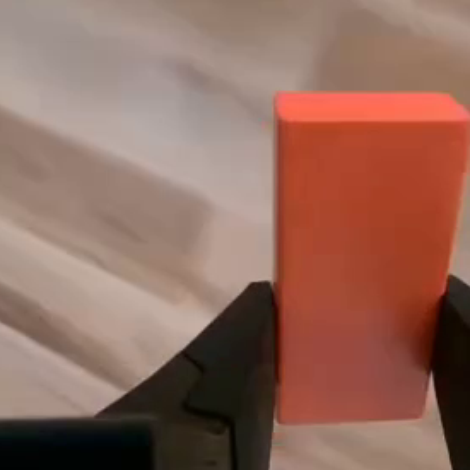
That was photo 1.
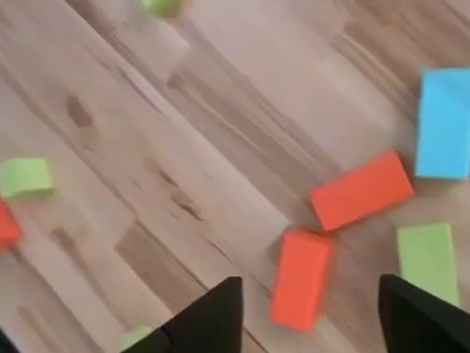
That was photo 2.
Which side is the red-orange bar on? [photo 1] right
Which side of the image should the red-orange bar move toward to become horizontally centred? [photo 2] left
